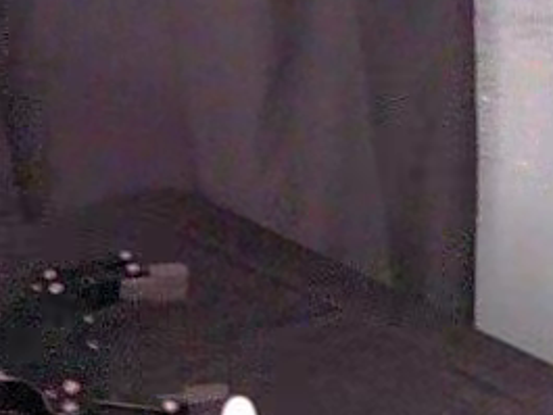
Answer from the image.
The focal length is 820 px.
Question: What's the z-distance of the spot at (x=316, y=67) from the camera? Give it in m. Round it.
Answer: 0.88

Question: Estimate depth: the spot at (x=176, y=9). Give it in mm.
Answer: 816

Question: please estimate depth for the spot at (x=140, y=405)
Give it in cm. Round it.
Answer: 35

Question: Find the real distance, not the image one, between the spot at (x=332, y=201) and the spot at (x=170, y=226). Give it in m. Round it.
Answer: 0.22

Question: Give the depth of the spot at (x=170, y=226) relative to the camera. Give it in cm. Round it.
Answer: 80

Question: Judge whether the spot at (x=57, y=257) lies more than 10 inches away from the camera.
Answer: yes

